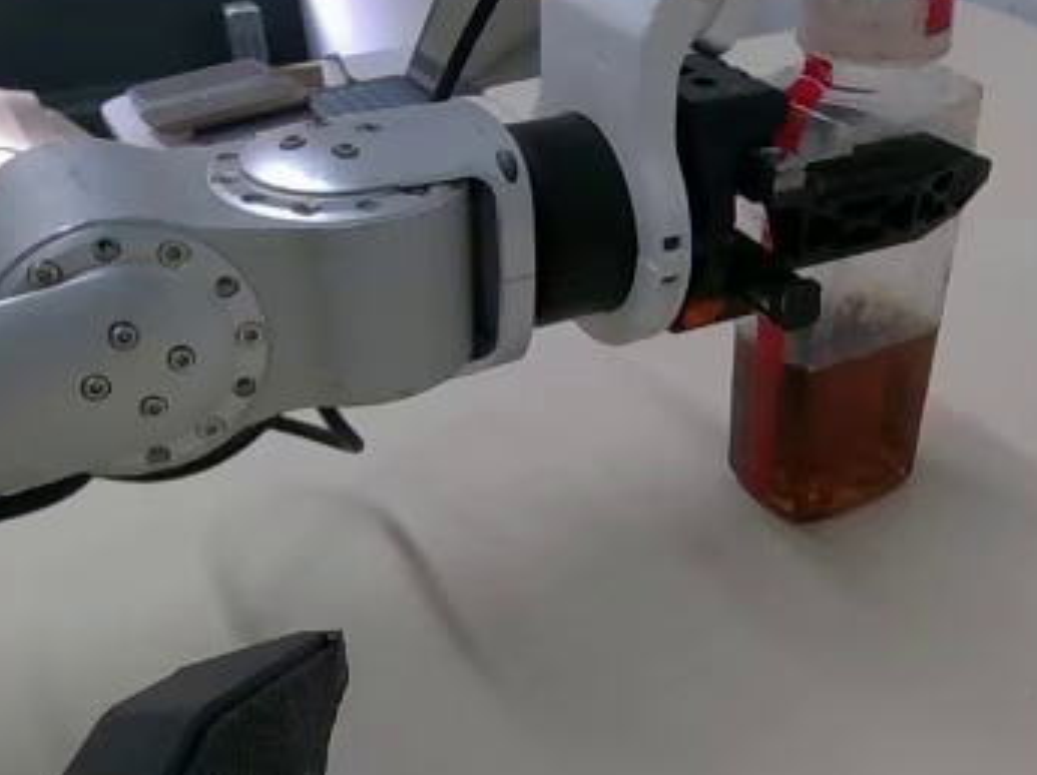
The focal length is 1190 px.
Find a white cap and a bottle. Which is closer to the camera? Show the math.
White cap: pixel (870, 7), depth ≈ 30.4 cm
Bottle: pixel (831, 398), depth ≈ 35.8 cm
Comparison: 30.4 < 35.8
Closer to the camera: white cap
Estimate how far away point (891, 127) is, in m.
0.308
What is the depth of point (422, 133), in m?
0.270
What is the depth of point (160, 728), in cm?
7.5
